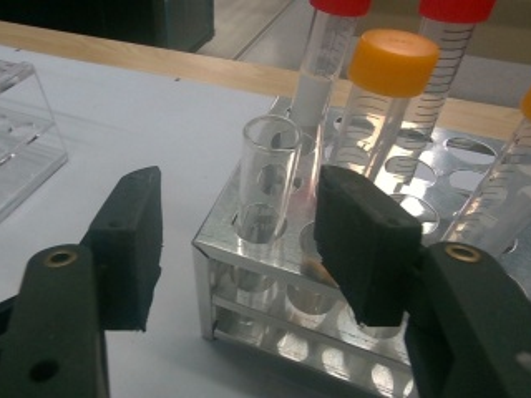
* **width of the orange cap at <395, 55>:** 20 mm
